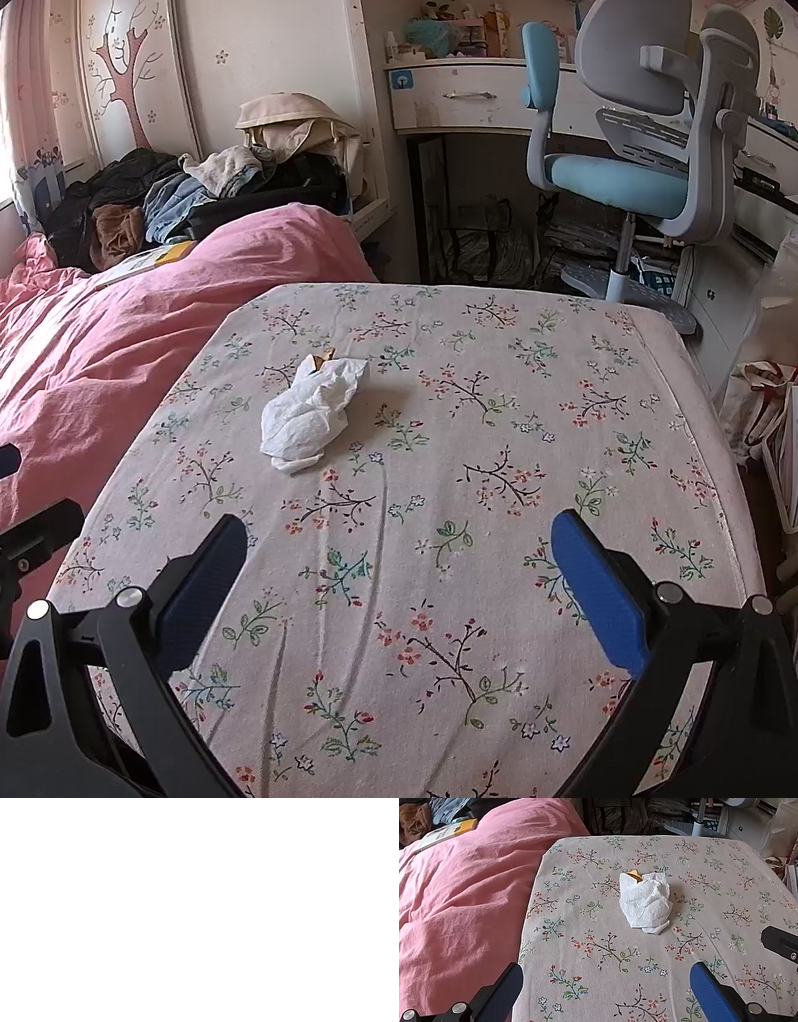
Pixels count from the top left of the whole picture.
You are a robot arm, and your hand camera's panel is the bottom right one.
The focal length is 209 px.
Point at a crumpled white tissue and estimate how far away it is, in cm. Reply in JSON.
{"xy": [645, 901], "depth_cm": 27.9}
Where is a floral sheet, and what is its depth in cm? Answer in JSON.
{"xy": [623, 990], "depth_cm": 21.0}
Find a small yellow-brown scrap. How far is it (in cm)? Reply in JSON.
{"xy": [635, 874], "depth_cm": 33.3}
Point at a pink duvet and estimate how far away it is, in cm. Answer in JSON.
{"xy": [438, 906], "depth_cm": 25.3}
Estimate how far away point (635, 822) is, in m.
1.284
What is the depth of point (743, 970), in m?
0.215
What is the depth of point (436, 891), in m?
0.273
